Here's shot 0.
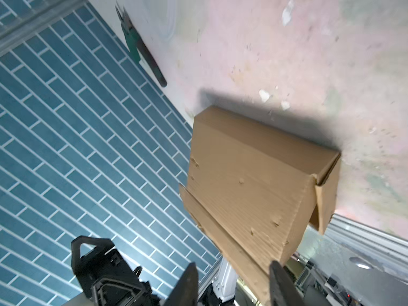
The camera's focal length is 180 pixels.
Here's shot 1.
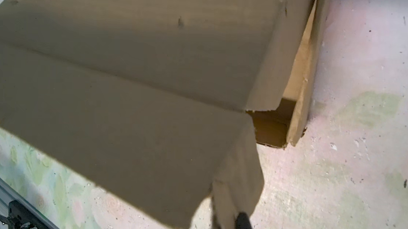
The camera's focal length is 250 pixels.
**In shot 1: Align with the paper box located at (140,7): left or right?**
Horizontally, the paper box located at (140,7) is offset from the gripper to the left.

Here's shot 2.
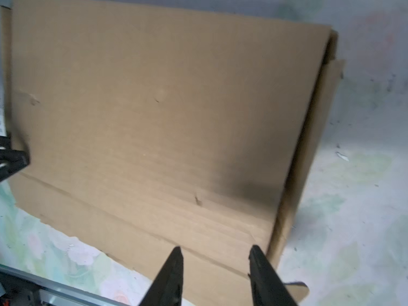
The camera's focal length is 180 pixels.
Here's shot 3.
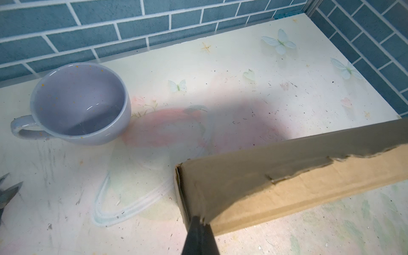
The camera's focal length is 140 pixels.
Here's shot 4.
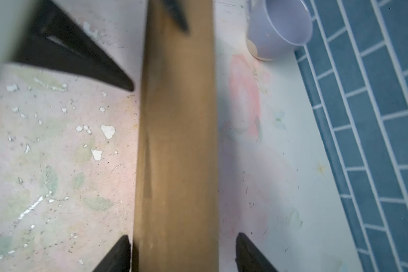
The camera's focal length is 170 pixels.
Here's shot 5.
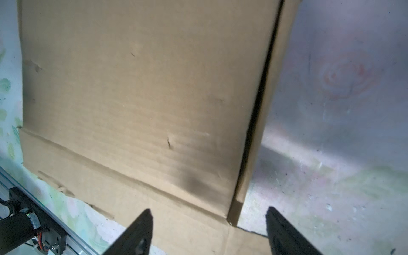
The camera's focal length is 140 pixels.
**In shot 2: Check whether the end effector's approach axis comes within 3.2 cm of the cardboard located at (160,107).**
No

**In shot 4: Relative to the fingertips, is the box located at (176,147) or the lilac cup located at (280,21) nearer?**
Relative to the fingertips, the closer of the box located at (176,147) and the lilac cup located at (280,21) is the box.

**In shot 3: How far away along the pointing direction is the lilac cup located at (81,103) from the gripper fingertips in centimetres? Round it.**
Along the gripper's pointing direction, the lilac cup located at (81,103) lies ahead of the fingertips by 20 cm.

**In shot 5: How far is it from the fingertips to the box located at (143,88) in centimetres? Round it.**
The Euclidean distance from the gripper fingertips to the box located at (143,88) is 10 cm.

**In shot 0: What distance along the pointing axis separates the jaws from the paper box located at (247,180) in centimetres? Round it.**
Measured along the approach axis, the fingertips are short of the paper box located at (247,180) by 16 cm.

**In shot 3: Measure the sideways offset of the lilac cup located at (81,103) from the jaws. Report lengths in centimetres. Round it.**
Laterally, the lilac cup located at (81,103) lies away from the gripper tips by 21 cm left.

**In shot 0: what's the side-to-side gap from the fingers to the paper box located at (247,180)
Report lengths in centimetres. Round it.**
The TCP must translate sideways to align with the paper box located at (247,180), by 3 cm right.

